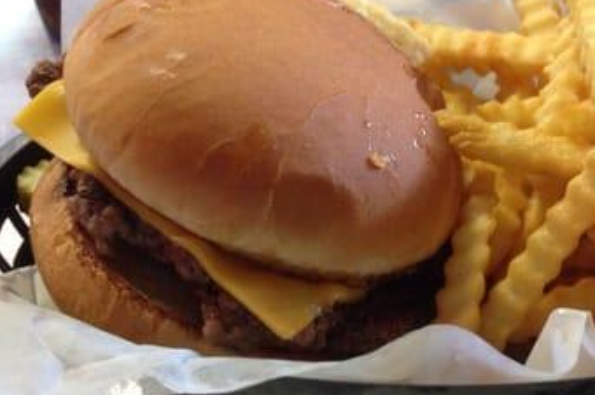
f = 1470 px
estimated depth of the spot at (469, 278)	15 inches
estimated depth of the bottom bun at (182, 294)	15 inches
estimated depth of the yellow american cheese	14 inches
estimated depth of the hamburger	14 inches
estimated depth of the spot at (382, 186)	15 inches
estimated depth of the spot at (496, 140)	15 inches
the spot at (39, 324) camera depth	14 inches
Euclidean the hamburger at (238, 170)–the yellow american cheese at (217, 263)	1 inch
